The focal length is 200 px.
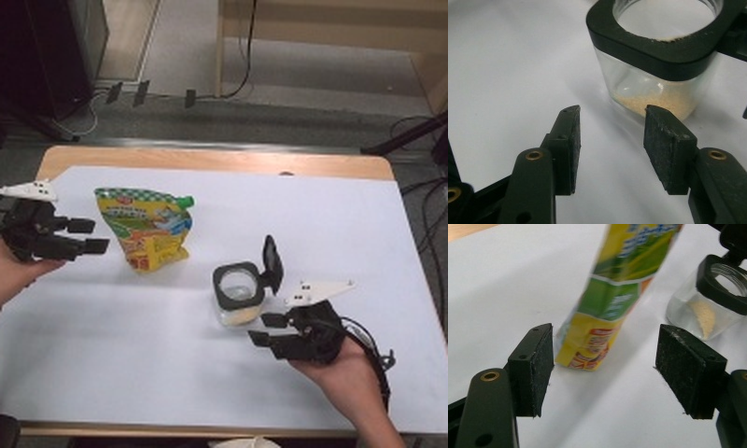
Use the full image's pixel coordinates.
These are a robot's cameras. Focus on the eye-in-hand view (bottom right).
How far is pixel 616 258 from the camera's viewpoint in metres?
0.117

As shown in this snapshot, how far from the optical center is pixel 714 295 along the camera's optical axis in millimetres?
237

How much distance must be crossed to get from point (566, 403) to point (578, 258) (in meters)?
0.223

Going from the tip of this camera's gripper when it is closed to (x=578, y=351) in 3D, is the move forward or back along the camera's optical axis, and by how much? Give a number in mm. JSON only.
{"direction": "forward", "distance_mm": 71}

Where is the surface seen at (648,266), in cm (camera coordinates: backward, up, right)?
(-12.5, 4.3, 3.1)

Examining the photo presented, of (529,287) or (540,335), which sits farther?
(529,287)

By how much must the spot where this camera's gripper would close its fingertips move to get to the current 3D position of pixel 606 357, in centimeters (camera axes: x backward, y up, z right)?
(-12.4, -1.9, 0.7)

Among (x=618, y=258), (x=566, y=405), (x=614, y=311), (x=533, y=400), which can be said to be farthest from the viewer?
(x=566, y=405)

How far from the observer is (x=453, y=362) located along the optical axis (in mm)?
184

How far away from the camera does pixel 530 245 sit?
0.300 metres

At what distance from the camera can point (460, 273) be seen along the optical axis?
0.238m

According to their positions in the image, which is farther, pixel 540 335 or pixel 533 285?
pixel 533 285

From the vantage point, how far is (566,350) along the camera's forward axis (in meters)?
0.186

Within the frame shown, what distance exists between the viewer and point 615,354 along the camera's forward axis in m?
0.243

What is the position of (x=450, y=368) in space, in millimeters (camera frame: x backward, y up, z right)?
(-180, -30, -139)

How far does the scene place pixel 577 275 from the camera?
294 mm

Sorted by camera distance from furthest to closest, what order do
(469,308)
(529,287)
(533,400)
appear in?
(529,287) → (469,308) → (533,400)

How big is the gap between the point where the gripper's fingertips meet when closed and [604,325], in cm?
4.5

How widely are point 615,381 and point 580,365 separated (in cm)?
4.8

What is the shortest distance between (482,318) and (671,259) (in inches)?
13.51

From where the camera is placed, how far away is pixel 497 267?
0.260 metres

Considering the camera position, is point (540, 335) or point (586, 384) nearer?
point (540, 335)

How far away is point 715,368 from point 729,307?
0.205 meters

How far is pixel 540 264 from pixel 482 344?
0.470ft

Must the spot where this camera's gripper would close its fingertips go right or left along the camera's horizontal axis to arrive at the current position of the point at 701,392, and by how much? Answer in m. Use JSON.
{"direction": "right", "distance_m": 0.034}

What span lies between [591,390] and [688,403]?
0.462 feet

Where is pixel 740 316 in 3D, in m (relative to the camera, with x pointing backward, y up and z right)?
(-0.247, 0.022, 0.166)
